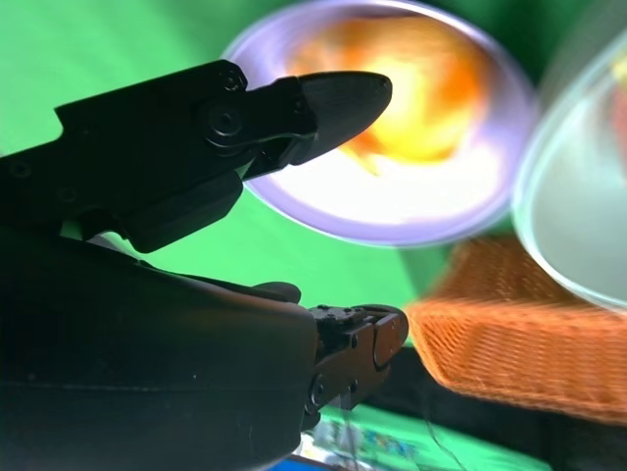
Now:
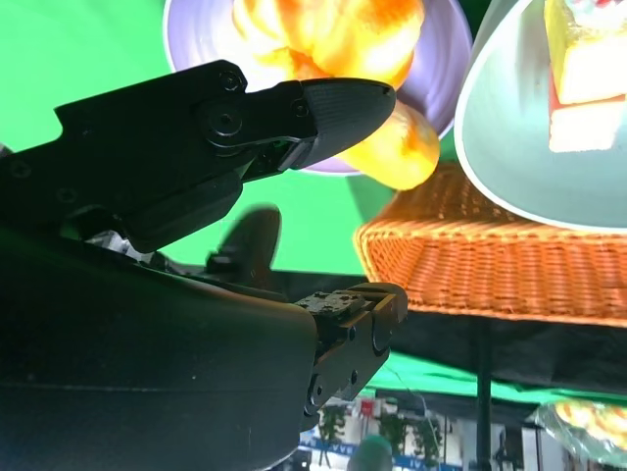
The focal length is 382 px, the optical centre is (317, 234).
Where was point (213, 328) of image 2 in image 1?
on the gripper
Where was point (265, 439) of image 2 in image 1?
on the gripper
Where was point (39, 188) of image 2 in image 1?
on the gripper
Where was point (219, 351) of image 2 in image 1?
on the gripper
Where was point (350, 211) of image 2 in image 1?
[400, 282]
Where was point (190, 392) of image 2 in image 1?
on the gripper
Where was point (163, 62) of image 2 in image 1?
hidden
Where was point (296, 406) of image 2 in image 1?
on the gripper
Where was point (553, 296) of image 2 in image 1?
out of view
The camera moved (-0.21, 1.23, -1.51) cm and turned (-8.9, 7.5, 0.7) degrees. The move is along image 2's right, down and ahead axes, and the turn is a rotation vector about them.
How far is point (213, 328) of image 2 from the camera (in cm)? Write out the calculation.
In image 1: it moves with the camera, so can't triangulate
Depth by eye ≈ 6.4 cm
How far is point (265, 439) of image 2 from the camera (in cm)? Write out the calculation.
In image 1: it moves with the camera, so can't triangulate
Depth by eye ≈ 7.4 cm
